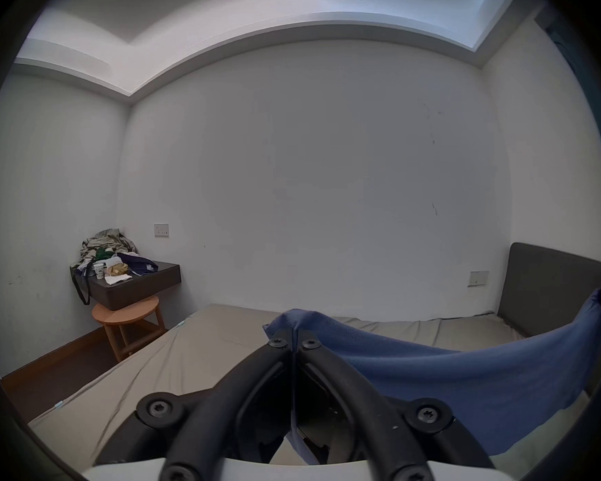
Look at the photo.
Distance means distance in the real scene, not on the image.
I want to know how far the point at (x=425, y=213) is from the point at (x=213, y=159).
128.2 cm
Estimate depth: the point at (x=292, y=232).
103.9 cm
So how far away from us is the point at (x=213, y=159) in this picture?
108.1 cm
